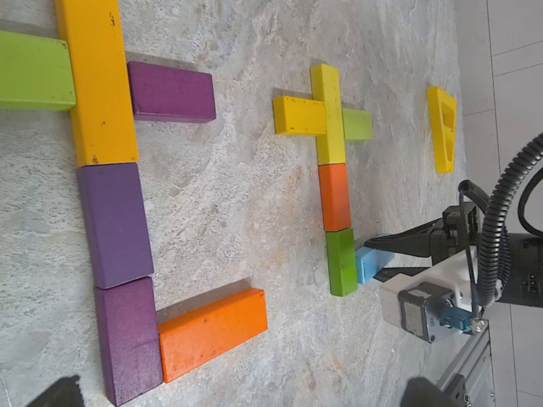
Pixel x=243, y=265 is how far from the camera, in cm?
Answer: Approx. 25.3 centimetres
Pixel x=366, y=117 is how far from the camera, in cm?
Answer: Approx. 37.9 centimetres
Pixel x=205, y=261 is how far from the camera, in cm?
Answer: Approx. 22.9 centimetres
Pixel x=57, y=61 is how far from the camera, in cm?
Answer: Approx. 15.1 centimetres
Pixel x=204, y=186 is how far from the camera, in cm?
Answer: Approx. 22.9 centimetres
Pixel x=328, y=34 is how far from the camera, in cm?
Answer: Approx. 35.1 centimetres
